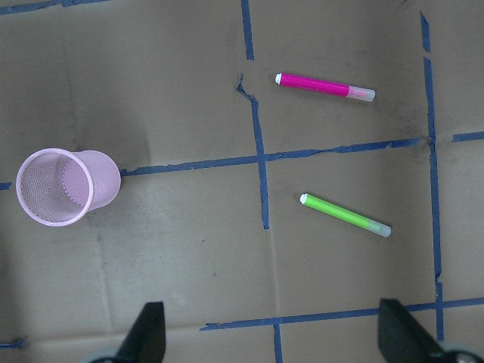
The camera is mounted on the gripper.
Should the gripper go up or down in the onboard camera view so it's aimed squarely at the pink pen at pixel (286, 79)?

up

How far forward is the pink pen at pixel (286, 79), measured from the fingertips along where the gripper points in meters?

0.323

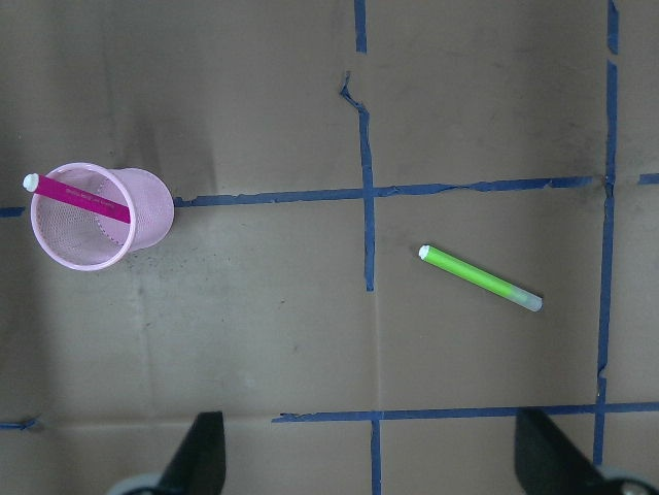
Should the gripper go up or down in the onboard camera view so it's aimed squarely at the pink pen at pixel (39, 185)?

up

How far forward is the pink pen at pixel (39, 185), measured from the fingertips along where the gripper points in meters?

0.225

